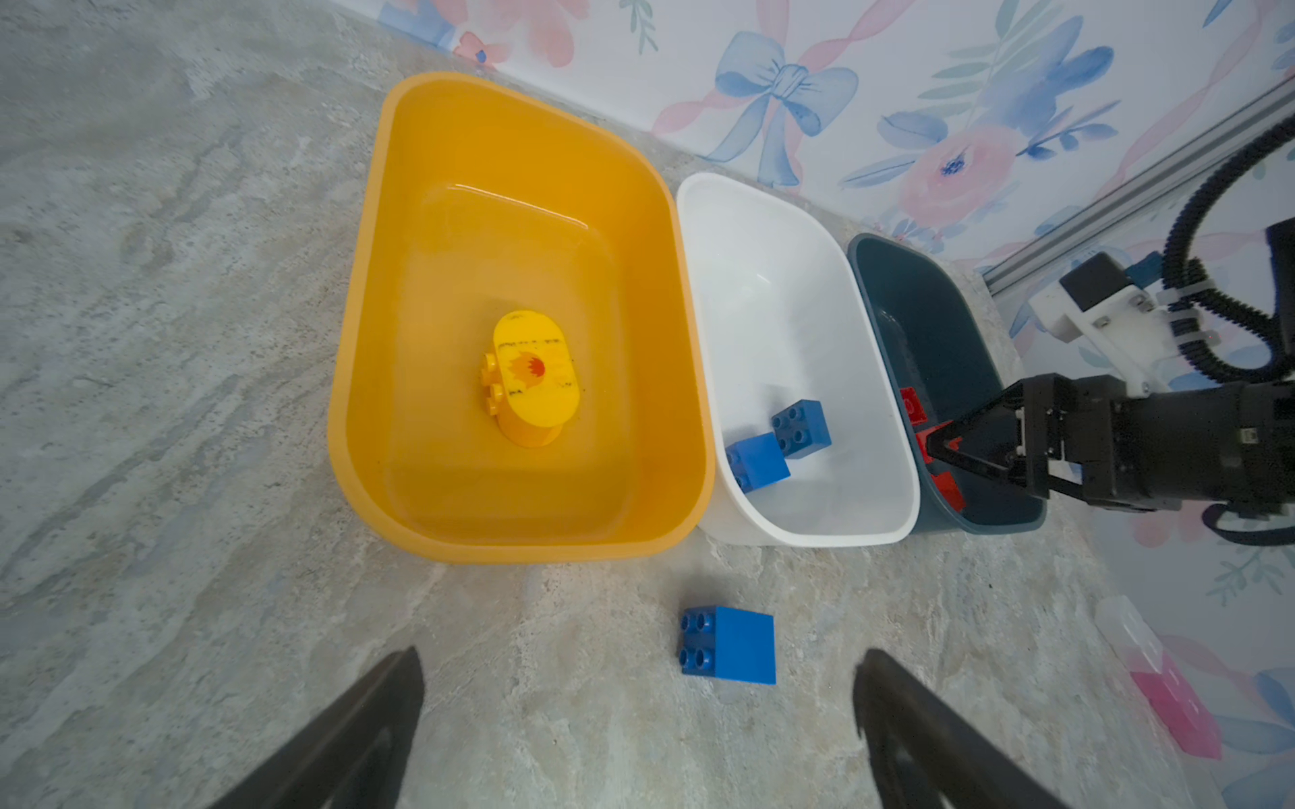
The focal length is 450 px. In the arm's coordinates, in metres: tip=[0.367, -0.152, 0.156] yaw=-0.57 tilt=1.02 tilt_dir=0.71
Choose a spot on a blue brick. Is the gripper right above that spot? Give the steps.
Blue brick: pixel (757, 462)
Going straight down, the gripper lands at: (498, 675)
Gap right in the picture ≈ 0.150 m
Gap up in the picture ≈ 0.116 m
Picture right, in the arm's axes = (cos(yaw), sin(yaw)) = (cos(-0.57), sin(-0.57)) = (0.842, -0.540)
Picture up, in the arm's axes = (-sin(yaw), cos(yaw)) = (0.540, 0.842)
Move = gap right · picture right + gap up · picture up = 0.150 · (0.842, -0.540) + 0.116 · (0.540, 0.842) = (0.189, 0.017) m
Goal = tip + move = (0.367, -0.152) + (0.189, 0.017) = (0.556, -0.135) m
Length of the move = √(0.189² + 0.017²) = 0.190 m
Lined up (within 0.02 m)? 0.190 ≥ 0.02, so no
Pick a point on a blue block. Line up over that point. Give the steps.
Blue block: pixel (726, 650)
Going straight down, the gripper lands at: (498, 675)
Gap right in the picture ≈ 0.106 m
Gap up in the picture ≈ 0.009 m
Picture right, in the arm's axes = (cos(yaw), sin(yaw)) = (cos(-0.57), sin(-0.57)) = (0.842, -0.540)
Picture up, in the arm's axes = (-sin(yaw), cos(yaw)) = (0.540, 0.842)
Move = gap right · picture right + gap up · picture up = 0.106 · (0.842, -0.540) + 0.009 · (0.540, 0.842) = (0.094, -0.050) m
Goal = tip + move = (0.367, -0.152) + (0.094, -0.050) = (0.461, -0.202) m
Length of the move = √(0.094² + (-0.050)²) = 0.106 m
Lined up before the move (within 0.02 m)? 0.106 ≥ 0.02, so no
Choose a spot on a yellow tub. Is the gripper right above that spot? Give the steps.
Yellow tub: pixel (519, 212)
Going straight down, the gripper lands at: (498, 675)
Gap right in the picture ≈ -0.024 m (measured in the arm's xy plane; from this camera angle, the point appears right of the landing spot)
Gap up in the picture ≈ 0.259 m
Picture right, in the arm's axes = (cos(yaw), sin(yaw)) = (cos(-0.57), sin(-0.57)) = (0.842, -0.540)
Picture up, in the arm's axes = (-sin(yaw), cos(yaw)) = (0.540, 0.842)
Move = gap right · picture right + gap up · picture up = -0.024 · (0.842, -0.540) + 0.259 · (0.540, 0.842) = (0.120, 0.231) m
Goal = tip + move = (0.367, -0.152) + (0.120, 0.231) = (0.487, 0.079) m
Length of the move = √(0.120² + 0.231²) = 0.260 m
Lined up (within 0.02 m)? 0.260 ≥ 0.02, so no
